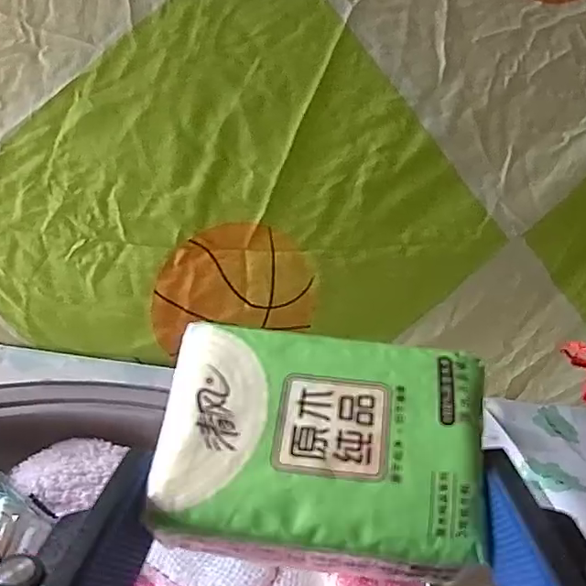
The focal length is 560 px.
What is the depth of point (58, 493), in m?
0.237
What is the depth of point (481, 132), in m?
0.462
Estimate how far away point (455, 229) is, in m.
0.487
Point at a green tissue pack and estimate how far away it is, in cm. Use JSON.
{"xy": [302, 450], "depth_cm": 10.6}
